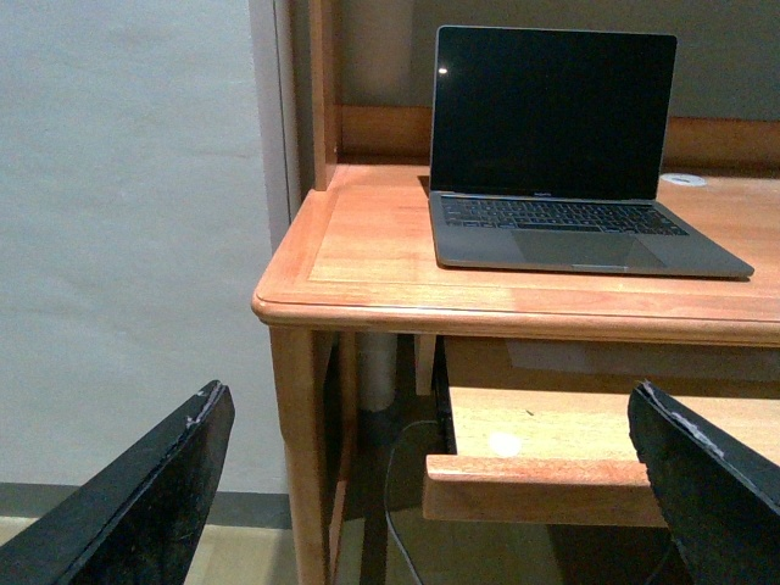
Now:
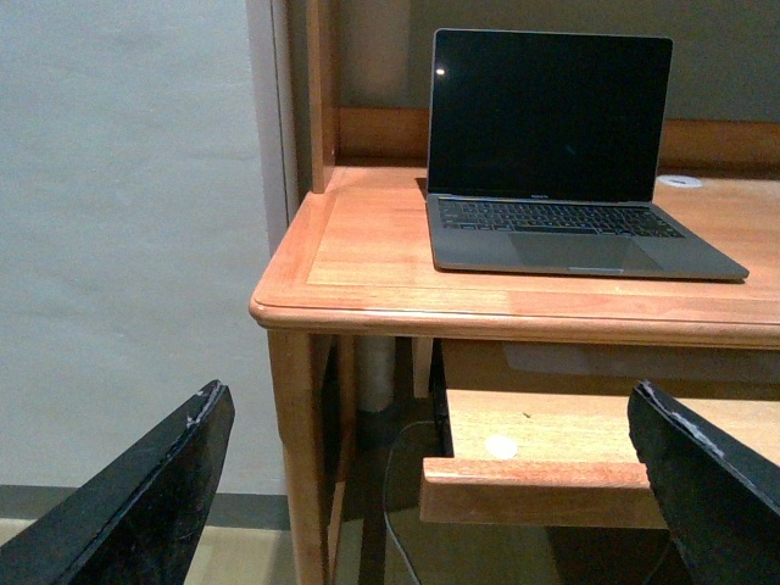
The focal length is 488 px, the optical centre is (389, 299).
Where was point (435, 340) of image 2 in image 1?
[438, 337]
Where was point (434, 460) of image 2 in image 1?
[437, 457]
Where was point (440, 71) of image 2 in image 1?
[443, 69]
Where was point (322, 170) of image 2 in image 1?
[324, 167]
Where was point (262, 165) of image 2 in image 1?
[264, 162]
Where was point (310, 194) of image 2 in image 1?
[312, 191]
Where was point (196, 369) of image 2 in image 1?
[197, 369]
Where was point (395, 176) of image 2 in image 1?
[398, 173]
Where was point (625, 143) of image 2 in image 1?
[629, 141]
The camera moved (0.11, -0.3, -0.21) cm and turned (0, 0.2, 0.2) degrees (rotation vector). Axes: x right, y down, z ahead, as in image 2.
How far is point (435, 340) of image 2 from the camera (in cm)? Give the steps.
Match in image 1: (438, 337)
Lens distortion: small
With the camera's turn undone = (438, 337) rotated by (0, -0.2, -0.2) degrees = (436, 337)
Shift in y = 337 - 340 = -3 px, too small to triangulate
Depth ≈ 44.1 cm
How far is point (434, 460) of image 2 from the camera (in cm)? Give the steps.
Match in image 1: (437, 457)
Lens distortion: small
With the camera's turn undone = (437, 457) rotated by (0, -0.2, -0.2) degrees = (436, 457)
Shift in y = 457 - 460 = -3 px, too small to triangulate
Depth ≈ 31.9 cm
